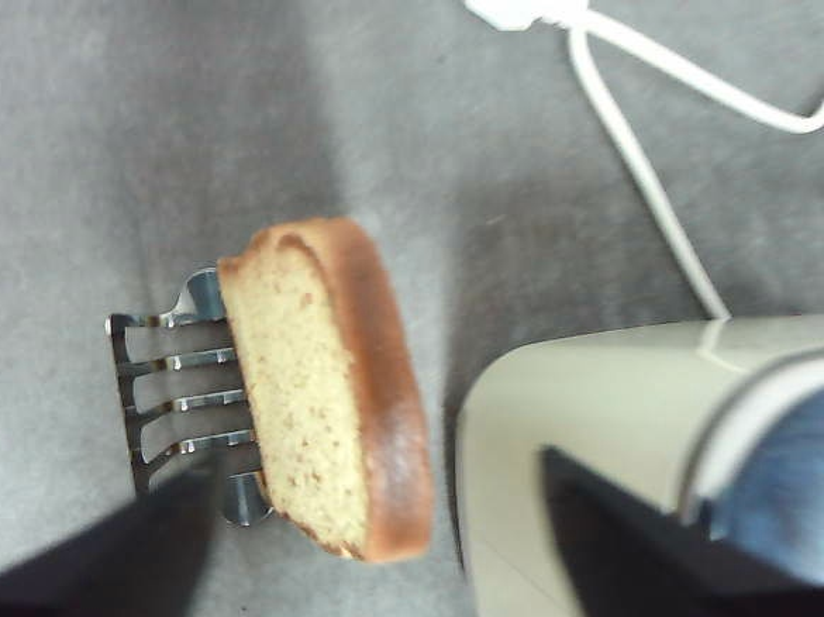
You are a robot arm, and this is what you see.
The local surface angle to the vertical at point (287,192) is 90°.
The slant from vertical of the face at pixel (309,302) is 12°.
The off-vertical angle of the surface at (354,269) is 67°.
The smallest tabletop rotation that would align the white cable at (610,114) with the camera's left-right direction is 59°.
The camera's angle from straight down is 15°.
